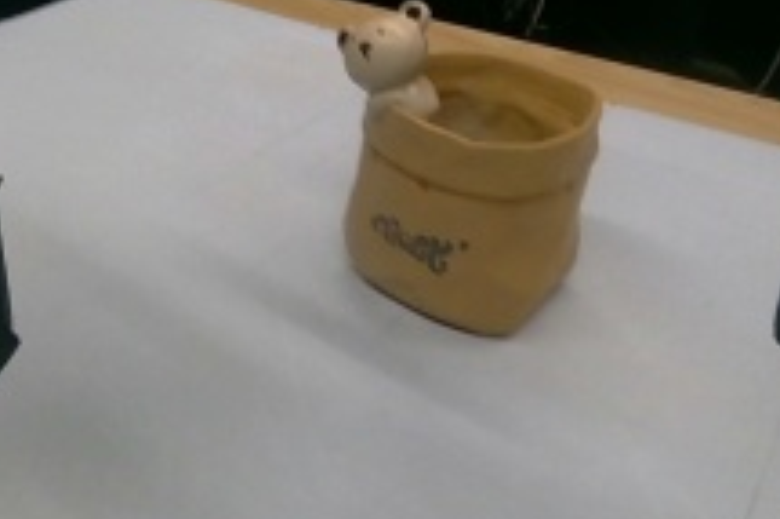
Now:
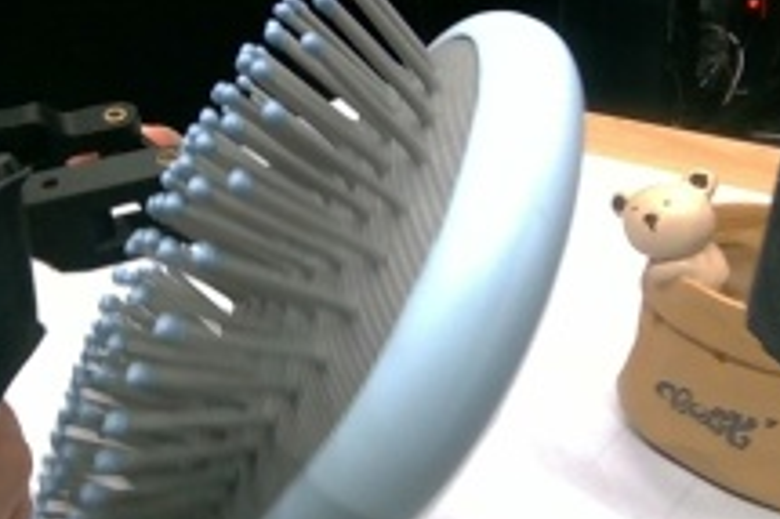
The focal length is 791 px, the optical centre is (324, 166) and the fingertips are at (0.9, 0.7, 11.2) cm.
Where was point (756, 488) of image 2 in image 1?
[451, 311]
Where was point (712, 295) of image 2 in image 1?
[421, 124]
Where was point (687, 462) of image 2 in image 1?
[397, 294]
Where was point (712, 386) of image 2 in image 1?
[417, 214]
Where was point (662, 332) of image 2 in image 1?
[377, 165]
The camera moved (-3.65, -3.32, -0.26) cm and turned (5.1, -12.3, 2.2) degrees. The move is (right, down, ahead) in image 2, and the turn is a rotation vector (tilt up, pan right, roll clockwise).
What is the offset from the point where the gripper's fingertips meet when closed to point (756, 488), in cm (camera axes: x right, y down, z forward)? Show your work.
Match in image 1: (451, 311)
Lens distortion: small
With the camera's turn undone = (451, 311) rotated by (-5.1, 12.3, -2.2) degrees = (647, 388)
Disparity in x = 647 - 756 = -109 px
Pixels from centre = 647 - 324 = 323 px
Depth = (focal length × move right - pixels from centre × move ahead) / disparity = (791 × (-3.65) - 323 × (-0.26)) / (-109) = (-2887.15 - (-83.98)) / (-109) = -2803.17 / (-109) = 25.7 cm
Right of the camera = (x - centre x) × depth / focal length = (756 - 324) × 25.7 / 791 = 14.0 cm
Down from the camera = (y - centre y) × depth / focal length = (488 - 166) × 25.7 / 791 = 10.5 cm
From the fingertips = (right, down, depth) - fingertips = (14.0, 10.5, 25.7) - (0.9, 0.7, 11.2) = (13.1, 9.8, 14.5) cm
Between the fingers? no
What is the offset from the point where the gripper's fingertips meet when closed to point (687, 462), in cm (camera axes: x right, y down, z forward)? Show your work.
Match in image 1: (397, 294)
Lens distortion: small
With the camera's turn undone = (397, 294) rotated by (-5.1, 12.3, -2.2) degrees = (584, 369)
Disparity in x = 584 - 687 = -103 px
Pixels from centre = 584 - 324 = 260 px
Depth = (focal length × move right - pixels from centre × move ahead) / disparity = (791 × (-3.65) - 260 × (-0.26)) / (-103) = (-2887.15 - (-67.6)) / (-103) = -2819.55 / (-103) = 27.4 cm
Right of the camera = (x - centre x) × depth / focal length = (687 - 324) × 27.4 / 791 = 12.6 cm
Down from the camera = (y - centre y) × depth / focal length = (462 - 166) × 27.4 / 791 = 10.3 cm
From the fingertips = (right, down, depth) - fingertips = (12.6, 10.3, 27.4) - (0.9, 0.7, 11.2) = (11.7, 9.6, 16.2) cm
Between the fingers? no
